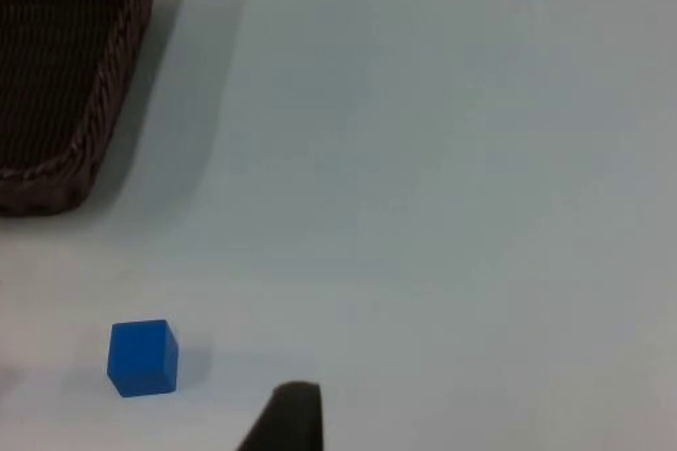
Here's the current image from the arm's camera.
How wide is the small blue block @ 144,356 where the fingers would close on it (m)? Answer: about 0.038 m
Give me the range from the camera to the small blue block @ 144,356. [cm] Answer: about 41.7 cm
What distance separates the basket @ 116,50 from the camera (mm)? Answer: about 535 mm
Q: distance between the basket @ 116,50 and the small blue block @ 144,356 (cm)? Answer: about 22.2 cm
